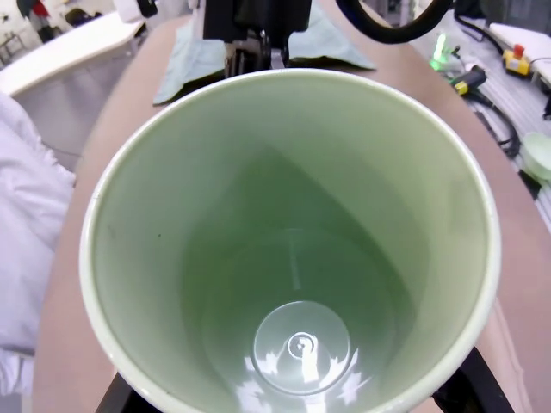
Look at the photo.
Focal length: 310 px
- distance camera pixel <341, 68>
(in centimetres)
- About 47cm.
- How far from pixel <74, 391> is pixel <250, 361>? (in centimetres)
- The distance is about 21cm.
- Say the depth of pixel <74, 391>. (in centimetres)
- Close to 22cm.
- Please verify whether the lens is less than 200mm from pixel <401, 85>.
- no
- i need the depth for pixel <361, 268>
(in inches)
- Depth: 6in.
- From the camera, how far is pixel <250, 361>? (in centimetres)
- It's 15cm away.
